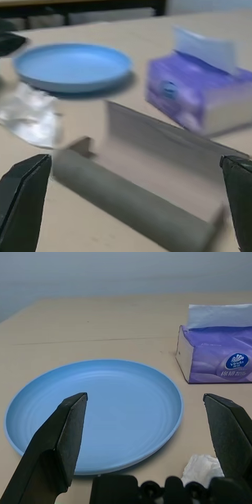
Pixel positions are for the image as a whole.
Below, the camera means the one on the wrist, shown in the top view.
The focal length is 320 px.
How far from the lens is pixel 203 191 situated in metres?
0.29

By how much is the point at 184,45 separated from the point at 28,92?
20.6 cm

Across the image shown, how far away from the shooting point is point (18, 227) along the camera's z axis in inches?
3.41

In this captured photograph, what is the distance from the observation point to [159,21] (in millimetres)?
948

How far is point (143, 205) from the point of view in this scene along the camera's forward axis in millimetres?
242

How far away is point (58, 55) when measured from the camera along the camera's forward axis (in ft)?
1.88

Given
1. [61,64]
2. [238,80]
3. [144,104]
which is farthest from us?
[61,64]

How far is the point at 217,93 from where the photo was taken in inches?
14.29

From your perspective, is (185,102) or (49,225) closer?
(49,225)

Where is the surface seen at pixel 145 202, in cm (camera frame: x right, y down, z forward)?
(1.4, 5.8, 24.4)

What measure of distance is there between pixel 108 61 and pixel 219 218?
38.1 centimetres

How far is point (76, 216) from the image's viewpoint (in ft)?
0.84

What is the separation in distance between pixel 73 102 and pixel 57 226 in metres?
0.22

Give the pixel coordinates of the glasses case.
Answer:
(147, 183)

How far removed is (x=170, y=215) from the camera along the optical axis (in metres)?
0.23

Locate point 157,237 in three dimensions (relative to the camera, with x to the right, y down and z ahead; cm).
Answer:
(2.3, 8.3, 23.7)

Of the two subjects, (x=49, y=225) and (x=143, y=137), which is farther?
(x=143, y=137)

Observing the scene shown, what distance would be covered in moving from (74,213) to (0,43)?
0.22m
